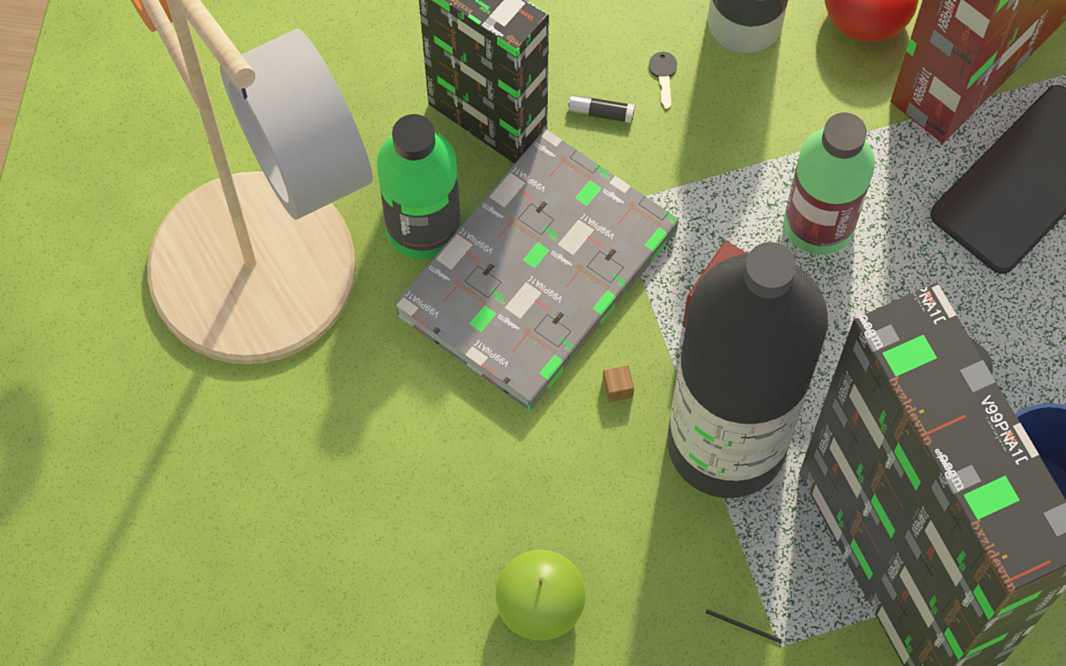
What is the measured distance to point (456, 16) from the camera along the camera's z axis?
1510mm

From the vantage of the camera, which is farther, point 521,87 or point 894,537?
point 521,87

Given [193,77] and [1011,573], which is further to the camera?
[193,77]

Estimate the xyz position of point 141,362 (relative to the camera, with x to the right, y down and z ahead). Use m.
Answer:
(-0.291, 0.022, 1.590)

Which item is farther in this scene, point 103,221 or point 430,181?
point 103,221

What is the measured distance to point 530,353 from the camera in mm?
1570

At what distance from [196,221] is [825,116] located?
492mm

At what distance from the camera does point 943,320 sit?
50.78 inches

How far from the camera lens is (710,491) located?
5.061 ft

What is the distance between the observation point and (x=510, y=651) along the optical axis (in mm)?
1506

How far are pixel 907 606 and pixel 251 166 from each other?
604 millimetres

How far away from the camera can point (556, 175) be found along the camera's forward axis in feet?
5.336

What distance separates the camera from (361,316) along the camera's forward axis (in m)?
1.605

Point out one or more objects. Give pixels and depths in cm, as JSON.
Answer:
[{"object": "bottle", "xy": [744, 370], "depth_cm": 133.1}, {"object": "box", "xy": [488, 68], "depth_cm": 154.5}]

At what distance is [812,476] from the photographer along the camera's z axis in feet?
5.000

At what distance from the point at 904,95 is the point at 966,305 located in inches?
6.78

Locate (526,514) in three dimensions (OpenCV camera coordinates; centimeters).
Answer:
(-0.4, 13.1, 154.5)

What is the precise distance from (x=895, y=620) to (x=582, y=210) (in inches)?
15.22
